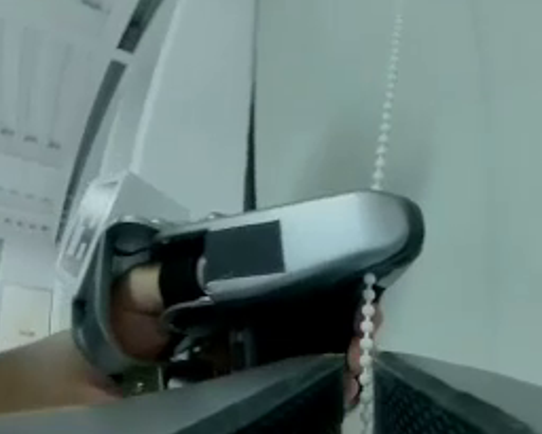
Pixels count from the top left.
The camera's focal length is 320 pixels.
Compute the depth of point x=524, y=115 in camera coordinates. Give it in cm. 28.9 cm
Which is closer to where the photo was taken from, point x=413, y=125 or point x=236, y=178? point x=413, y=125
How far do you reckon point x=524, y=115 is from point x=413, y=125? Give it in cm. 15.9 cm
